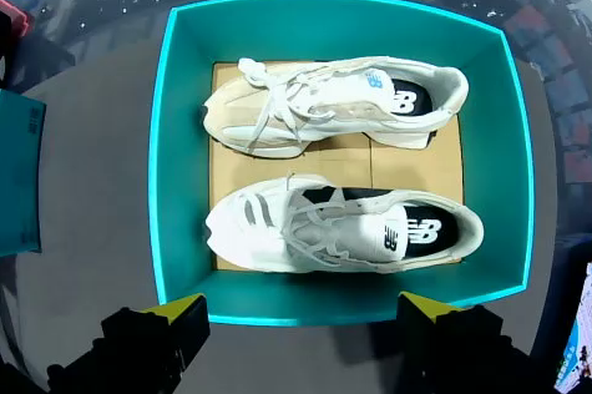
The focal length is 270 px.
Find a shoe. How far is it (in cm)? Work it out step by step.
Position in the image: (335, 236)
Edges: (344, 272), (345, 188)
Size in pixels = √((345 - 344)² + (272 - 188)²) = 84 px
Physical size ≈ 7.9 cm
Depth = focal length × physical size / size in pixels = 270 × 7.9 / 84 = 25.4 cm
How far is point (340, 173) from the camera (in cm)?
33.0
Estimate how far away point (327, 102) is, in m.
0.22
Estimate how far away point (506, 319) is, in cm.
34.6
